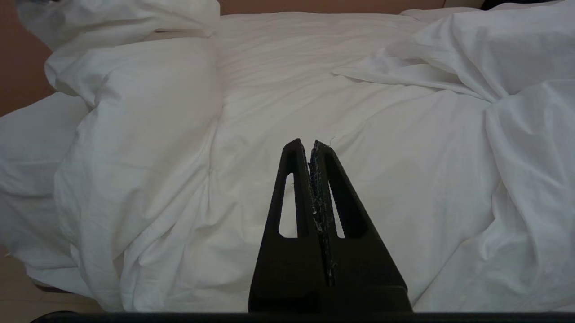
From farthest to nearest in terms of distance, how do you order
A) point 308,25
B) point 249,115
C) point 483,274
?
point 308,25, point 249,115, point 483,274

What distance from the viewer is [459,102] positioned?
45.3 cm

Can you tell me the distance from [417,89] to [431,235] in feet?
0.83

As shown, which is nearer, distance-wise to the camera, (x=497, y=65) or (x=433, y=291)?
(x=433, y=291)

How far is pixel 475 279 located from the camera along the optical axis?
34.3 centimetres

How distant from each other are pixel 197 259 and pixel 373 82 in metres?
0.44

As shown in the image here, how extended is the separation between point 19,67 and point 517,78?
190.6 cm

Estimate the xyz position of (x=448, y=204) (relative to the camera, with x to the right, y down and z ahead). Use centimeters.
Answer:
(20.7, 5.5, 37.5)

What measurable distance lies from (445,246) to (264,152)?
26.4cm

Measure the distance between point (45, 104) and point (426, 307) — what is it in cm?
63.2

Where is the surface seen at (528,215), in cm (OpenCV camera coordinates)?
(27.1, 6.1, 32.5)

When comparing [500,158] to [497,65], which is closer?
[500,158]

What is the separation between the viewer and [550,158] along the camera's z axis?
1.105 feet

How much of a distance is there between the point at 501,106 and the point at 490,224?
179 millimetres

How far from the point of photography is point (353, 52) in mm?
796

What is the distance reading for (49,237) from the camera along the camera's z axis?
0.39 m

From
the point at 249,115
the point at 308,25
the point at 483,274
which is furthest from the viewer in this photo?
the point at 308,25

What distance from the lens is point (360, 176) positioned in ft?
1.25

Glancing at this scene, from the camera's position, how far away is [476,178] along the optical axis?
1.238ft

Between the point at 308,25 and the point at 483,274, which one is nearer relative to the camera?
the point at 483,274

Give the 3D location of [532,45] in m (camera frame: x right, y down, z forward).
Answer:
(0.345, -0.167, 0.409)

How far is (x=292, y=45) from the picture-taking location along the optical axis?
0.88 meters

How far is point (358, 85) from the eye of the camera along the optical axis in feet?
1.75
